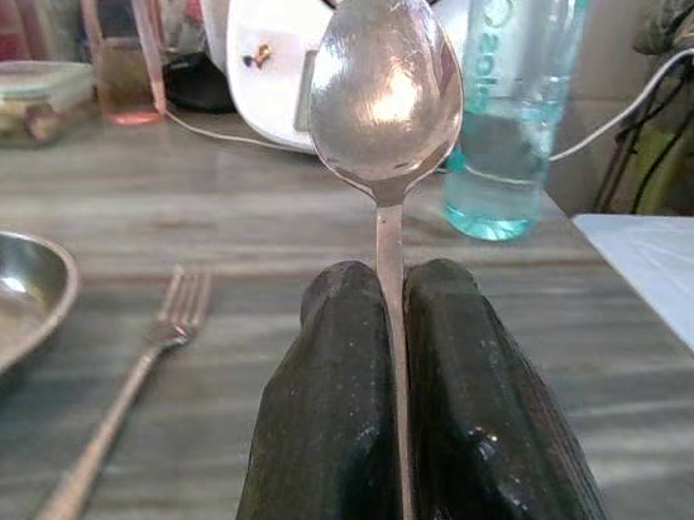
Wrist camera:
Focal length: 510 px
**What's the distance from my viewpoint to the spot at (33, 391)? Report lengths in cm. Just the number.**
21.0

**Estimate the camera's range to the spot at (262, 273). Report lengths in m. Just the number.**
0.303

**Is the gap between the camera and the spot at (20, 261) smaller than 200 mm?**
no

